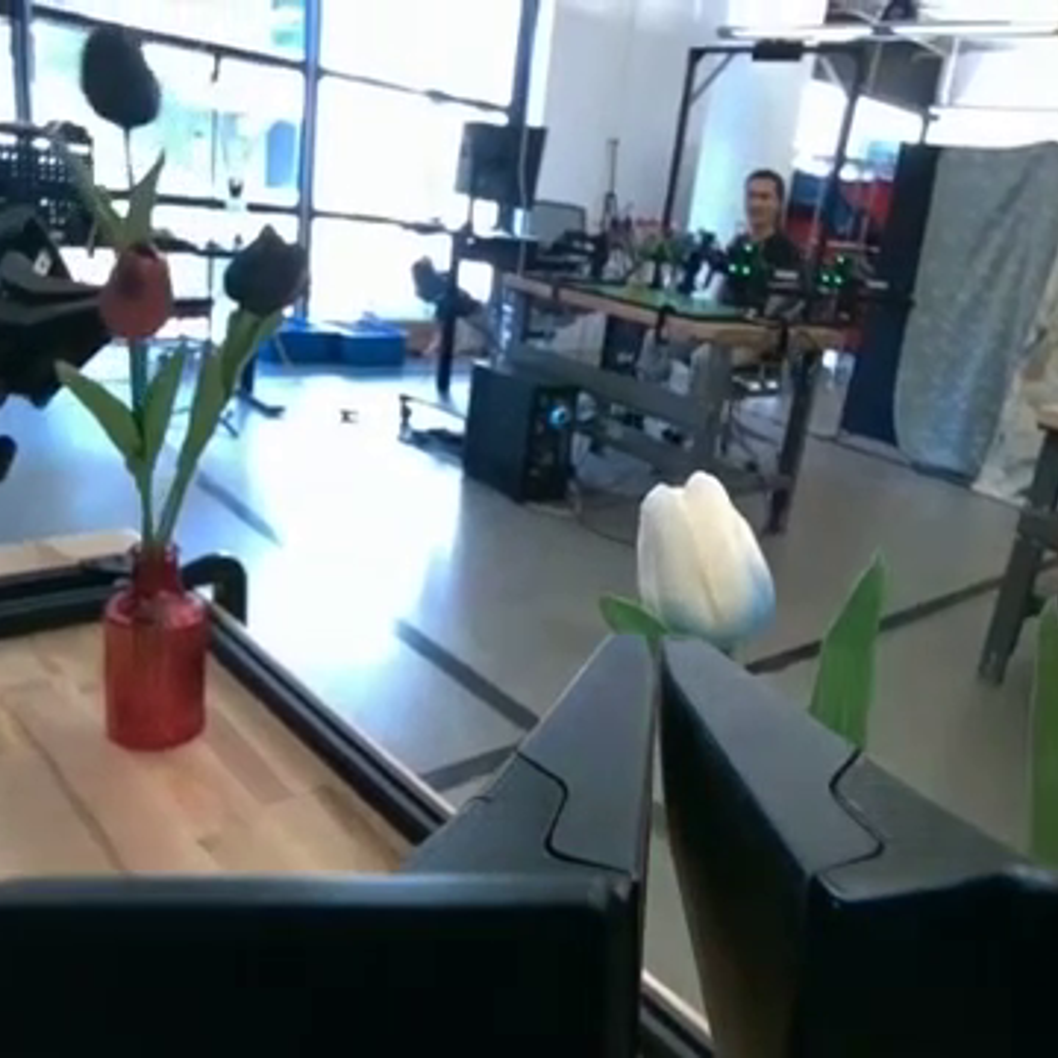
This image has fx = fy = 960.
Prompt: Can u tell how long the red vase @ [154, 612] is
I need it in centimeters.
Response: 12.6 cm.

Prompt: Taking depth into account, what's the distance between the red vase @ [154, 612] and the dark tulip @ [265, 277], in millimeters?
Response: 220 mm.

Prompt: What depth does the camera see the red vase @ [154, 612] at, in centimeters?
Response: 57.7 cm.

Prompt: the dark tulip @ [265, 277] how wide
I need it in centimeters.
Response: 3.6 cm.

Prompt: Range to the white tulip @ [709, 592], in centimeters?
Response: 22.2 cm.

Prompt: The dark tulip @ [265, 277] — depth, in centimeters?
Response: 49.7 cm.

